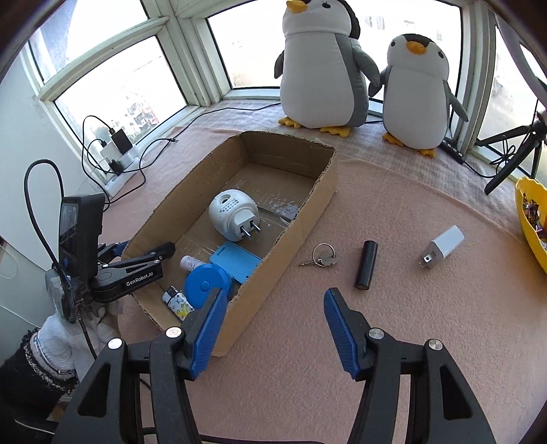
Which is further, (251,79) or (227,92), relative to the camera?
(227,92)

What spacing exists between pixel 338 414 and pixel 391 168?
330mm

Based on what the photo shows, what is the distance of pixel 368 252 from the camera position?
0.673 feet

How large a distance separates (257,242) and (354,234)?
0.115 meters

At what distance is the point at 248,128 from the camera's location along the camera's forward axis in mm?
421

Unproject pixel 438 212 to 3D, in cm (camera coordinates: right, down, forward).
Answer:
(22.2, -3.4, 22.2)

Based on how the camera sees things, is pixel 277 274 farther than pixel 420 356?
Yes

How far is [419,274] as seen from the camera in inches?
7.53

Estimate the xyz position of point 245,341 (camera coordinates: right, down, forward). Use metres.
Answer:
(-0.030, 0.106, 0.197)

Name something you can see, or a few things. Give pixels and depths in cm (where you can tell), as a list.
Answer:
- white USB charger (443, 246): 16.6 cm
- open cardboard box (321, 191): 21.6 cm
- flat blue phone stand (236, 261): 23.6 cm
- small white tube (190, 262): 22.9 cm
- round blue case (203, 285): 19.5 cm
- tripod (517, 158)

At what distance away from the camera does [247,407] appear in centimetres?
15.8

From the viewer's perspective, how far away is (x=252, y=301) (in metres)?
0.184

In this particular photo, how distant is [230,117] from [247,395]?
57.6cm

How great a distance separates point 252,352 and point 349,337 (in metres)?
0.148

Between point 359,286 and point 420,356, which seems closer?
point 420,356

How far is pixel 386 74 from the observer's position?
0.231 meters

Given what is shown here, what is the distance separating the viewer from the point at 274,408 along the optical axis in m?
0.155

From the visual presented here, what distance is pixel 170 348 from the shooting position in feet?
0.212
